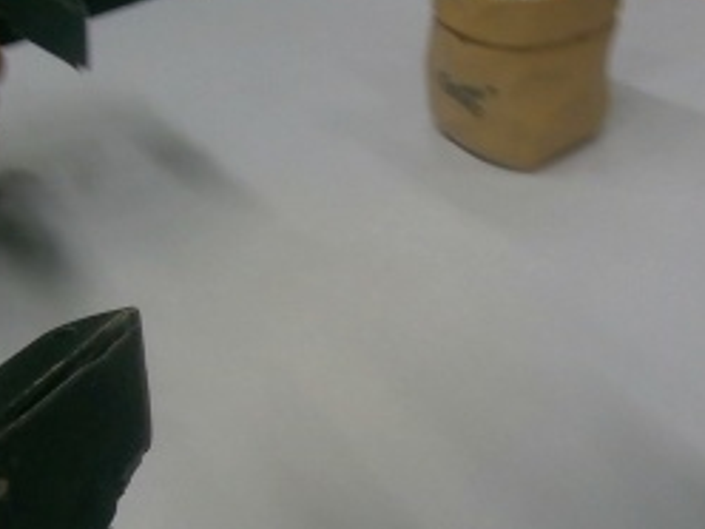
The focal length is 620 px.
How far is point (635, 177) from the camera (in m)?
0.26
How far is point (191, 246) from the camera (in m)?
0.27
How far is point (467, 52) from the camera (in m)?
0.25
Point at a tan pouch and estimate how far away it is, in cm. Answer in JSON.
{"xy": [518, 49], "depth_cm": 23.6}
